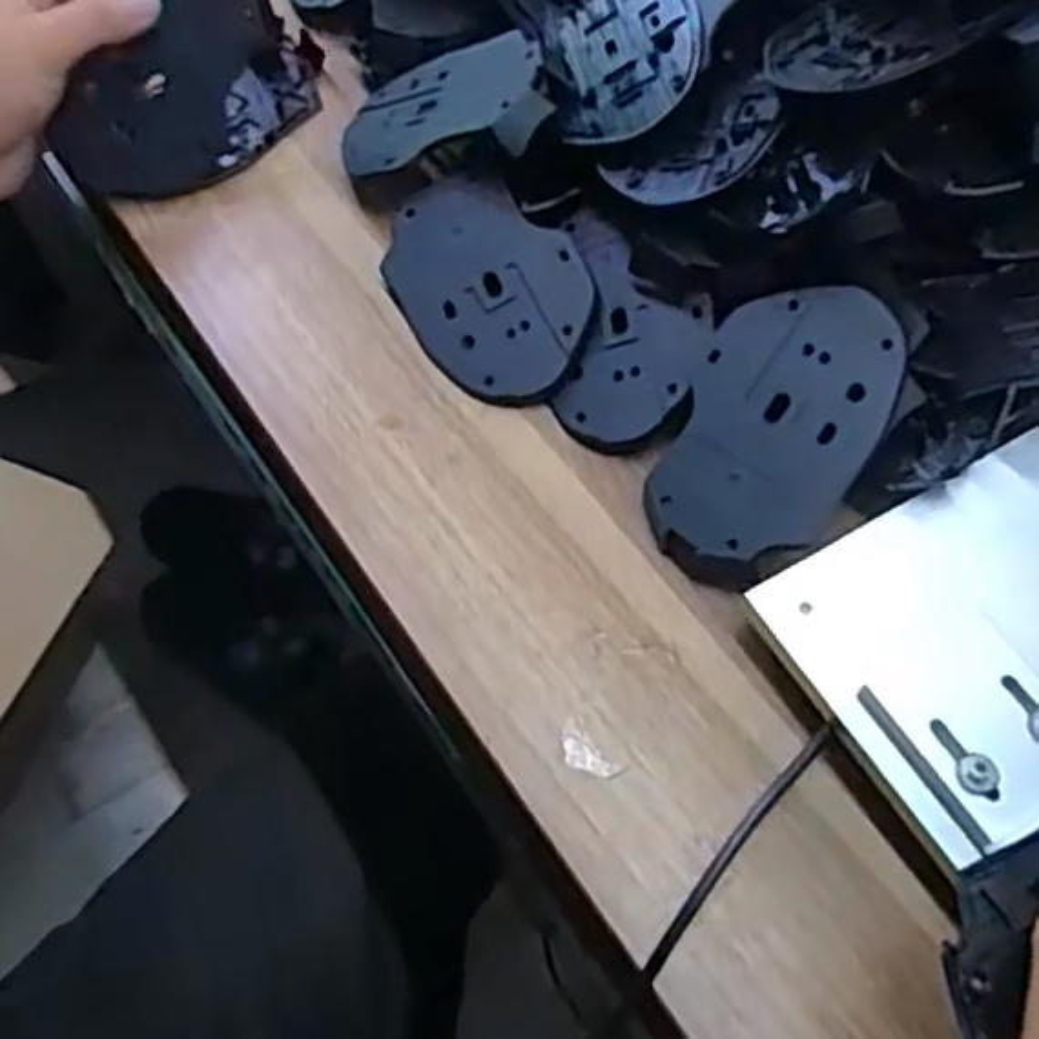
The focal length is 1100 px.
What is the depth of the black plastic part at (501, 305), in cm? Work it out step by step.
Endpoints: (392, 222), (577, 355)
Real size ≈ 9.6 cm
Apparent size = √((577 - 392)² + (355 - 222)²) = 228 px
Depth = focal length × real size / apparent size = 1100 × 9.6 / 228 = 46.3 cm
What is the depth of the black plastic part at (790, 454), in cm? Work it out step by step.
Endpoints: (850, 285), (708, 584)
Real size ≈ 12.1 cm
Apparent size = √((850 - 708)² + (584 - 285)²) = 331 px
Depth = focal length × real size / apparent size = 1100 × 12.1 / 331 = 40.2 cm
